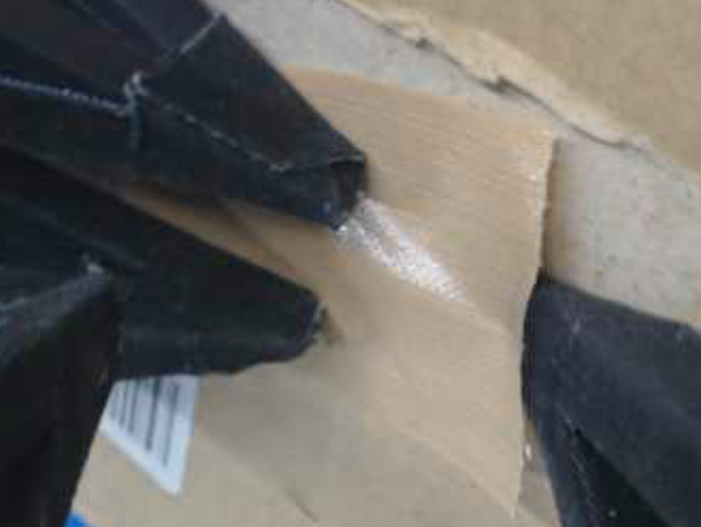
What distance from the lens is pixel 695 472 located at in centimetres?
9.2

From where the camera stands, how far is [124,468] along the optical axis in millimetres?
195

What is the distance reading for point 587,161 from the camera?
0.12m

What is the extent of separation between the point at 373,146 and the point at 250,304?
2.6cm

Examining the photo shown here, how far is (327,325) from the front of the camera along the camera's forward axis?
0.16 meters

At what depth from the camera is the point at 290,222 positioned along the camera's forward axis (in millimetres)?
150

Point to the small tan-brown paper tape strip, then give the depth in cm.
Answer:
[442, 291], 14.2 cm

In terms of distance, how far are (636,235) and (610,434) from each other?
2.0 cm

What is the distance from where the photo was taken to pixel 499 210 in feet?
0.43

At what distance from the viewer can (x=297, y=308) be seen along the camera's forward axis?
6.03 inches

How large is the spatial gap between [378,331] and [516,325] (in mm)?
19

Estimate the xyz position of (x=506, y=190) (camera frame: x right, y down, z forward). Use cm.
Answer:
(1.5, -0.7, 13.1)

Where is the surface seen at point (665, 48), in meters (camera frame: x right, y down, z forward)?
(0.027, -0.018, 0.116)

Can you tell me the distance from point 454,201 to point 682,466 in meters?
0.05

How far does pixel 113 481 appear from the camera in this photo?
198 millimetres
